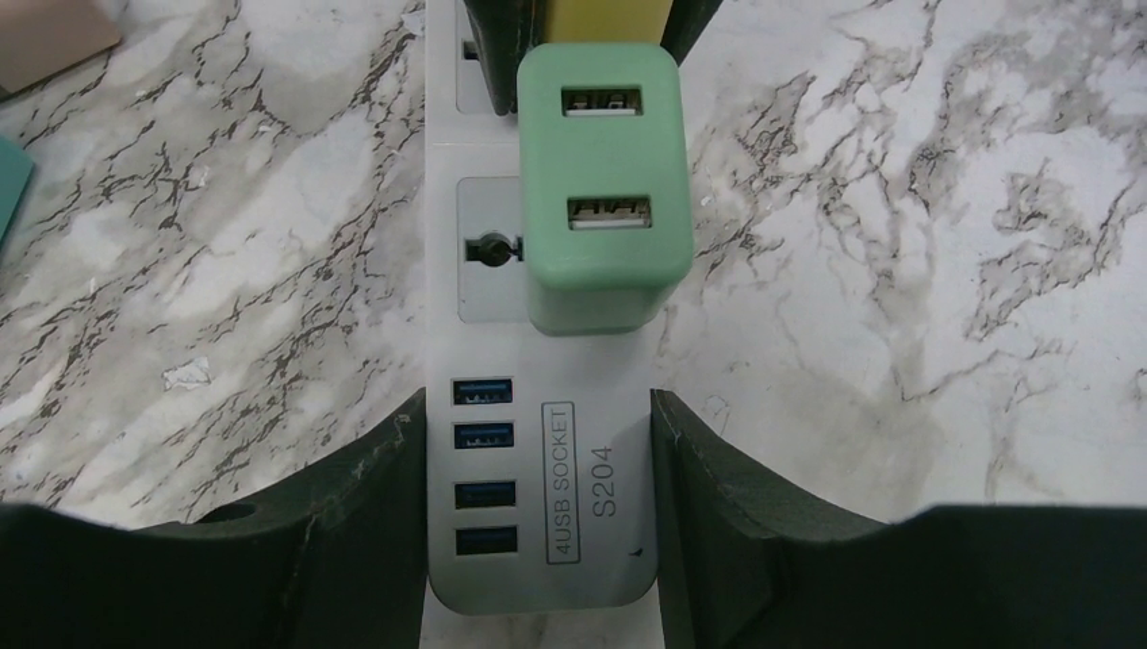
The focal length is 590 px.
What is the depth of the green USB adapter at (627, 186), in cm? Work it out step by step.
Real span ≈ 2.6 cm
Opposite edges: (523, 191), (687, 184)
Apparent span = sqrt((687 - 523)^2 + (191 - 184)^2) = 164 px
Depth = focal length * real span / apparent span = 590 * 2.6 / 164 = 9.4 cm
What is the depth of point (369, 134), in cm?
17.1
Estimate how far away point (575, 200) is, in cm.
8.9
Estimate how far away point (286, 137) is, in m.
0.17
